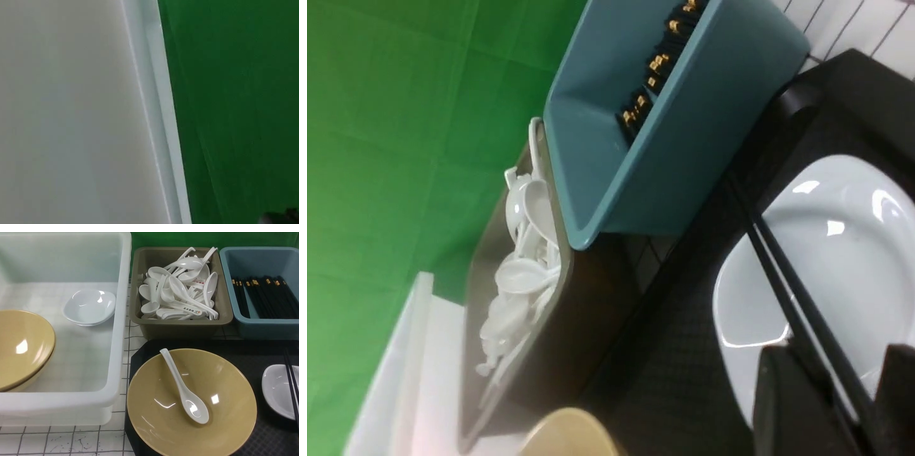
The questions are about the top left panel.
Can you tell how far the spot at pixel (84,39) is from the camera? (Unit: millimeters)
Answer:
Roughly 335 mm.
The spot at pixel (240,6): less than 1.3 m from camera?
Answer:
Yes.
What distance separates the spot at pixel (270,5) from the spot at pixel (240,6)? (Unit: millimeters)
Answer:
Roughly 30 mm.
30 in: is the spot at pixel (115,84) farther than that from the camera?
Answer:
No.
